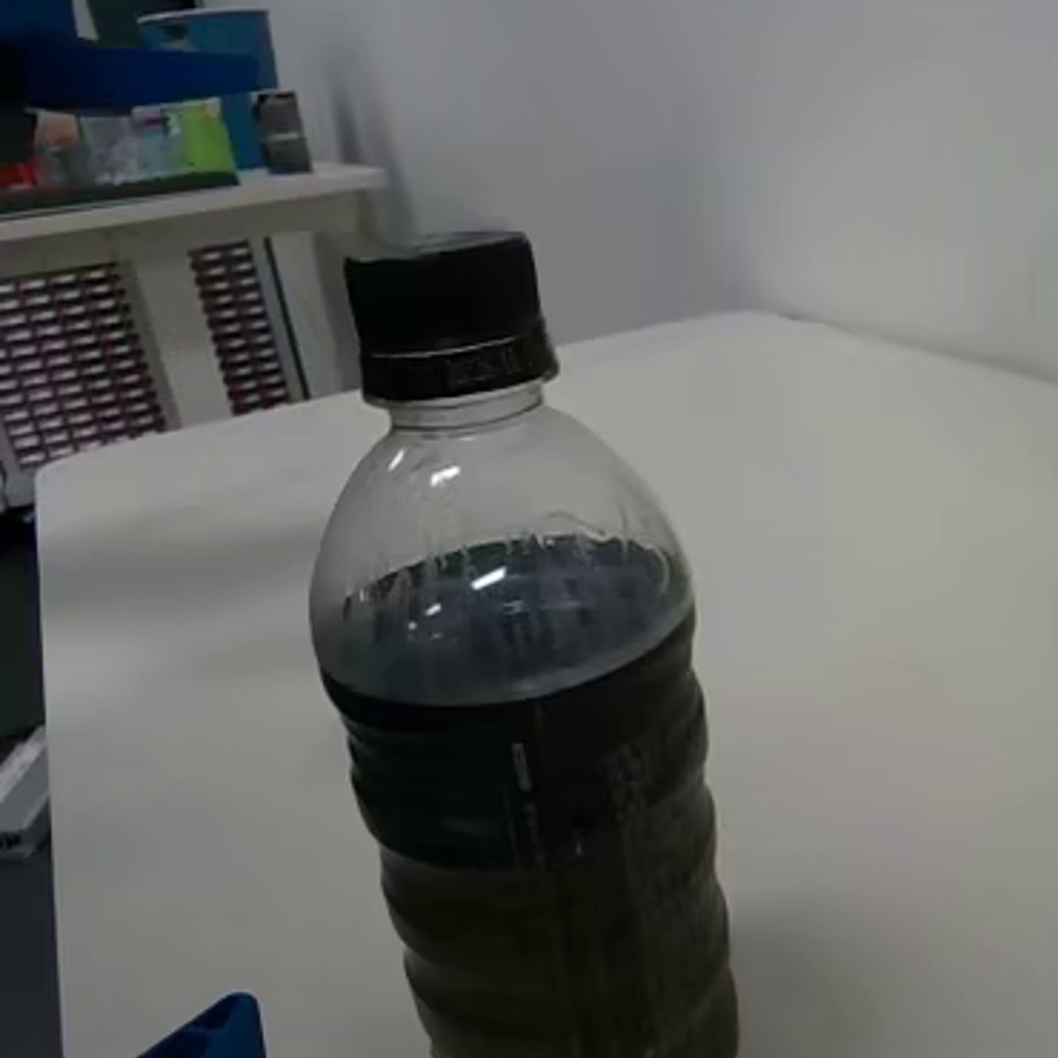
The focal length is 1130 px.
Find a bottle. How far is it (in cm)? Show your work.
Position in the image: (544, 747)
Opposite edges: (350, 748), (696, 672)
Size in the image = √((696 − 350)² + (748 − 672)²) = 354 px
True size ≈ 6.1 cm
Depth = focal length × true size ÷ size in the image = 1130 × 6.1 ÷ 354 = 19.5 cm
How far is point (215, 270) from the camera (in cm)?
330.4
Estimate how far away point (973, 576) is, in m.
0.477
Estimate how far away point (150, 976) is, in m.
0.307
